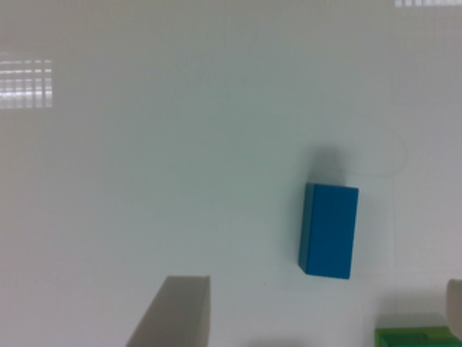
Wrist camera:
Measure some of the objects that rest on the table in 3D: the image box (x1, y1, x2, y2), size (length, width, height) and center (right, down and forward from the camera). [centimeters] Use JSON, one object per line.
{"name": "blue rectangular block", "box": [299, 184, 358, 279], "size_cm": [6.0, 3.2, 2.6], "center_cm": [6.5, 3.8, 30.4]}

